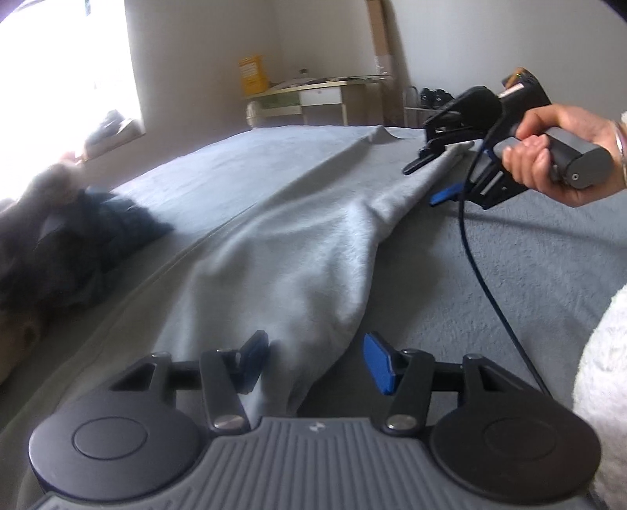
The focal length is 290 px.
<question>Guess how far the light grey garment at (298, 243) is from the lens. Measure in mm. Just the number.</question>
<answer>283</answer>
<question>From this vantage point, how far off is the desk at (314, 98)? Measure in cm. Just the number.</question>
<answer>151.6</answer>
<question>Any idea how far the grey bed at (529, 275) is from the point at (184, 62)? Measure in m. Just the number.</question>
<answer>2.088</answer>
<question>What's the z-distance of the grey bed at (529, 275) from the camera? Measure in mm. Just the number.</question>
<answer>223</answer>
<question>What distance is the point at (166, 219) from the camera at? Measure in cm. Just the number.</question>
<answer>43.2</answer>
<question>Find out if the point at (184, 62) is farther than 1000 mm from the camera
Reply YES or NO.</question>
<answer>YES</answer>
